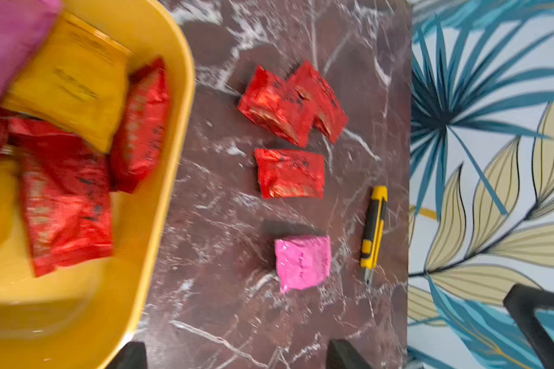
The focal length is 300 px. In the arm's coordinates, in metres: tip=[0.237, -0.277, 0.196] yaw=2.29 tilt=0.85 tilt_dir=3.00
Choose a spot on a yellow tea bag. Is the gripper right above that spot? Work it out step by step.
Yellow tea bag: pixel (70, 89)
Spot straight below the gripper: (85, 264)
Gap right in the picture: about -0.023 m
Gap up in the picture: about 0.108 m
Picture right, in the arm's axes = (cos(yaw), sin(yaw)) = (cos(2.29), sin(2.29)) = (-0.659, 0.752)
Picture up, in the arm's axes = (-sin(yaw), cos(yaw)) = (-0.752, -0.659)
Move = gap right * picture right + gap up * picture up = -0.023 * (-0.659, 0.752) + 0.108 * (-0.752, -0.659) = (-0.066, -0.088) m
Target = tip + move = (0.237, -0.277) + (-0.066, -0.088) = (0.171, -0.365) m
Distance to move = sqrt((-0.066)^2 + (-0.088)^2) = 0.110 m
Lined up (within 0.02 m)? 0.110 >= 0.02, so no
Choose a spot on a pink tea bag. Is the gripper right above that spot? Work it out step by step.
Pink tea bag: pixel (303, 254)
Spot straight below the gripper: (85, 264)
Gap right in the picture: about 0.219 m
Gap up in the picture: about -0.014 m (measured parallel to the ground, though from here the point appears above the landing spot)
Picture right, in the arm's axes = (cos(yaw), sin(yaw)) = (cos(2.29), sin(2.29)) = (-0.659, 0.752)
Picture up, in the arm's axes = (-sin(yaw), cos(yaw)) = (-0.752, -0.659)
Move = gap right * picture right + gap up * picture up = 0.219 * (-0.659, 0.752) + (-0.014) * (-0.752, -0.659) = (-0.134, 0.174) m
Target = tip + move = (0.237, -0.277) + (-0.134, 0.174) = (0.103, -0.103) m
Distance to move = sqrt((-0.134)^2 + 0.174^2) = 0.220 m
Lined up (within 0.02 m)? 0.220 >= 0.02, so no
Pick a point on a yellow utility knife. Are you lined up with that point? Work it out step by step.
Yellow utility knife: pixel (373, 230)
Spot straight below the gripper: (85, 264)
Gap right in the picture: about 0.424 m
Gap up in the picture: about -0.003 m
Picture right, in the arm's axes = (cos(yaw), sin(yaw)) = (cos(2.29), sin(2.29)) = (-0.659, 0.752)
Picture up, in the arm's axes = (-sin(yaw), cos(yaw)) = (-0.752, -0.659)
Move = gap right * picture right + gap up * picture up = 0.424 * (-0.659, 0.752) + (-0.003) * (-0.752, -0.659) = (-0.277, 0.321) m
Target = tip + move = (0.237, -0.277) + (-0.277, 0.321) = (-0.040, 0.044) m
Distance to move = sqrt((-0.277)^2 + 0.321^2) = 0.424 m
Lined up (within 0.02 m)? 0.424 >= 0.02, so no
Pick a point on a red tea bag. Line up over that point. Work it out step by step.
Red tea bag: pixel (291, 171)
Spot straight below the gripper: (85, 264)
Gap right in the picture: about 0.215 m
Gap up in the picture: about 0.076 m
Picture right, in the arm's axes = (cos(yaw), sin(yaw)) = (cos(2.29), sin(2.29)) = (-0.659, 0.752)
Picture up, in the arm's axes = (-sin(yaw), cos(yaw)) = (-0.752, -0.659)
Move = gap right * picture right + gap up * picture up = 0.215 * (-0.659, 0.752) + 0.076 * (-0.752, -0.659) = (-0.199, 0.112) m
Target = tip + move = (0.237, -0.277) + (-0.199, 0.112) = (0.038, -0.165) m
Distance to move = sqrt((-0.199)^2 + 0.112^2) = 0.228 m
Already lined up (within 0.02 m)? 0.228 >= 0.02, so no
